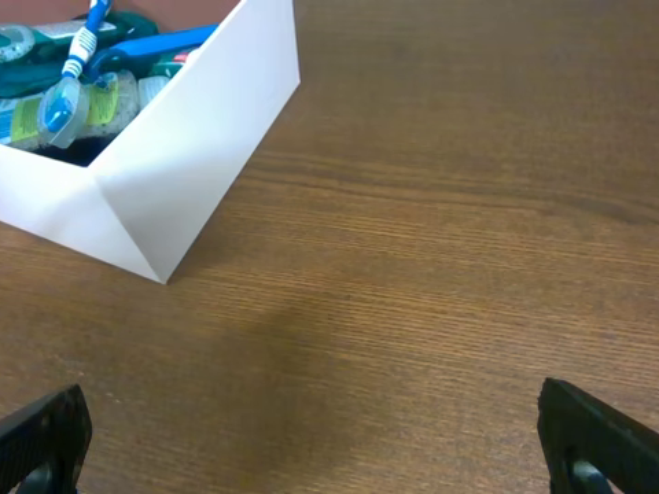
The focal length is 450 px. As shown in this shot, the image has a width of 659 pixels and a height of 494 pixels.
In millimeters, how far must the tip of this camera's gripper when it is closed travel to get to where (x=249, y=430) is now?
121

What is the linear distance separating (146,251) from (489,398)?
179 mm

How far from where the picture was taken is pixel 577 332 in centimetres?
22.3

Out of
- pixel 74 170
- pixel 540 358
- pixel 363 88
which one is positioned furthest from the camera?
pixel 363 88

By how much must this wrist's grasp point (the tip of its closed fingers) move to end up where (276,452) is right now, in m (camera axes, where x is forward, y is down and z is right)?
(0.101, 0.056, -0.017)

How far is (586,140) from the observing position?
0.972 ft

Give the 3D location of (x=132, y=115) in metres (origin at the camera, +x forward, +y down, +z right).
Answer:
(0.265, -0.081, -0.121)

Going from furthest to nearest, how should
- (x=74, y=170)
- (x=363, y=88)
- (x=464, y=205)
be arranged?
(x=363, y=88)
(x=464, y=205)
(x=74, y=170)

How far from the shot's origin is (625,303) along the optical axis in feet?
0.758

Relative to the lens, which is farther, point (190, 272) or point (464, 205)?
point (464, 205)

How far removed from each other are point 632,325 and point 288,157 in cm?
21.3

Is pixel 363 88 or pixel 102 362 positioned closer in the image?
pixel 102 362

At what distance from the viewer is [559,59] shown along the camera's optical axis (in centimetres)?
34.6

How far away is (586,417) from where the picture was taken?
82 millimetres

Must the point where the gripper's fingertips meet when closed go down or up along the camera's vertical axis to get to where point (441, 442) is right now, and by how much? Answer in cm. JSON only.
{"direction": "down", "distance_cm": 5.1}

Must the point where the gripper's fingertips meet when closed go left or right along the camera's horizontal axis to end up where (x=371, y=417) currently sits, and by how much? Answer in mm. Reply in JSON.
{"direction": "right", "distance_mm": 25}

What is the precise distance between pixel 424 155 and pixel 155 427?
222 millimetres

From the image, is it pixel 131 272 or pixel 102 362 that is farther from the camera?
pixel 131 272

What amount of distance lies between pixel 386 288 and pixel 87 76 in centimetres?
22.7

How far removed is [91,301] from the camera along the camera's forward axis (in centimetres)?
24.0

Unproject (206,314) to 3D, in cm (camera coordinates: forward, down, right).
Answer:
(23.4, 3.6, -6.6)

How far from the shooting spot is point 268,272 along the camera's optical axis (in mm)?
248

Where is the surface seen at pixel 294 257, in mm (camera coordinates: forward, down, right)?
(253, 6, -20)

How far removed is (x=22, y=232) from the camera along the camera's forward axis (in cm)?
27.0

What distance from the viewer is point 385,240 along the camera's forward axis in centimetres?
25.7

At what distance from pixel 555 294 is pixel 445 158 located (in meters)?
0.107

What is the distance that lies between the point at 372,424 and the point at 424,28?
1.063 feet
